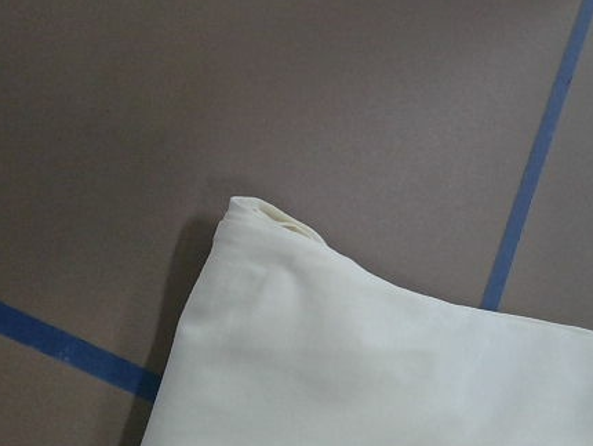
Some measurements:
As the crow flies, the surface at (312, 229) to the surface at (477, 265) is 8.9 centimetres.
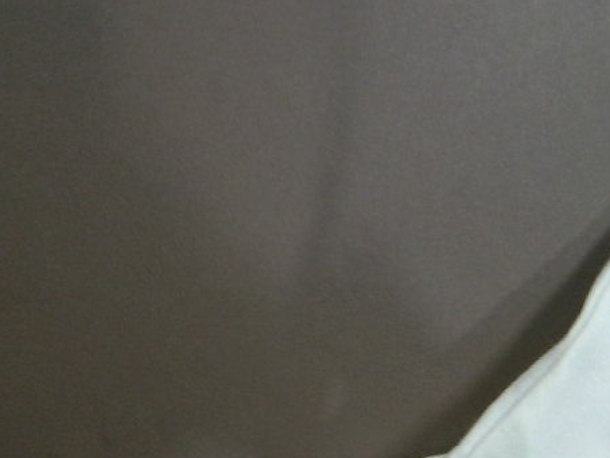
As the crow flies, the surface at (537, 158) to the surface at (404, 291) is 5.2 centimetres.
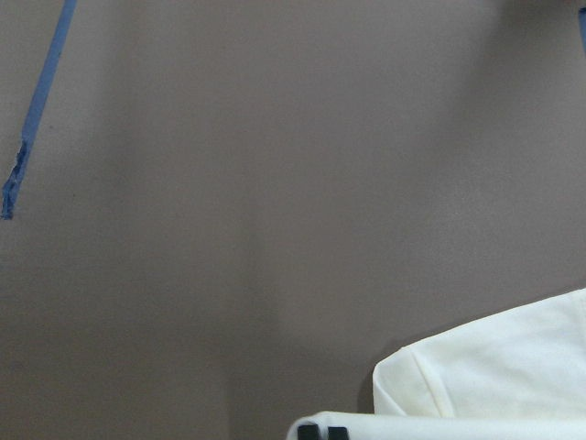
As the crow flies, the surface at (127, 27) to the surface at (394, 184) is 22.7 centimetres.
